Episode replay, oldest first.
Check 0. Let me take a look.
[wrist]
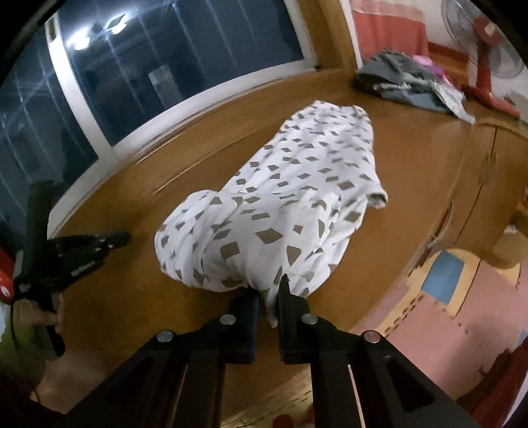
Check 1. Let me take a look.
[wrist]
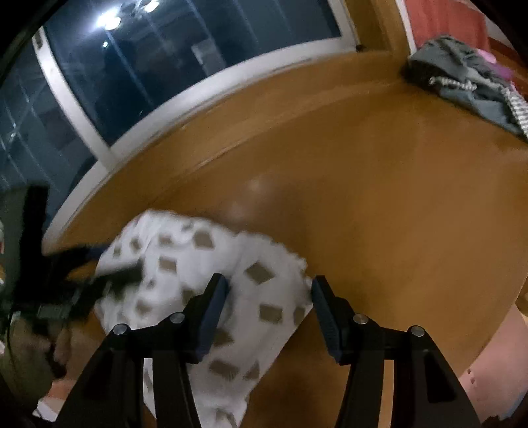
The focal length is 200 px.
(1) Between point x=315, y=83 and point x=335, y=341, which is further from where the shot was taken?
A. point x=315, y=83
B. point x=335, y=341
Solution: A. point x=315, y=83
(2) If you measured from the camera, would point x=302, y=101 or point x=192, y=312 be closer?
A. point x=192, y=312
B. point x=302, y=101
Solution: A. point x=192, y=312
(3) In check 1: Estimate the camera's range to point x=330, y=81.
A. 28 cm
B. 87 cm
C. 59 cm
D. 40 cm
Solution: A. 28 cm
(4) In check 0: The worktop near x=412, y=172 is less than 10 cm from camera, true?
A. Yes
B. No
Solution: B. No
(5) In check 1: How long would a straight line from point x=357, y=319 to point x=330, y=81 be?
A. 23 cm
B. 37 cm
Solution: B. 37 cm
